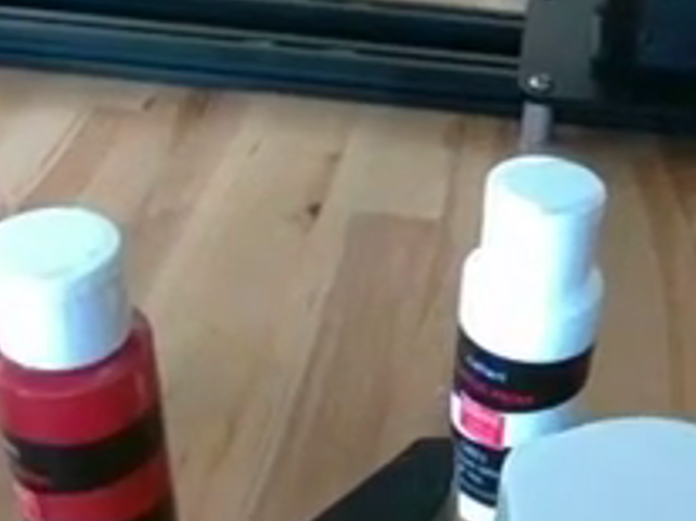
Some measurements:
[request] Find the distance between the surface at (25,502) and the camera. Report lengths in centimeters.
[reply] About 24.7cm from the camera.
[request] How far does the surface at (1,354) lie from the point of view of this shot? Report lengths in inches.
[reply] Looks like 9.1in.
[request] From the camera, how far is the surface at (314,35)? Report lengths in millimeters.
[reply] The camera is 528mm from the surface at (314,35).
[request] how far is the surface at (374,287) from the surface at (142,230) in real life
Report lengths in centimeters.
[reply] Around 9.0cm, point to point.
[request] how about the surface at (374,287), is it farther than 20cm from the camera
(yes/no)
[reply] Yes
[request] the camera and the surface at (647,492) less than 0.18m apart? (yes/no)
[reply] Yes
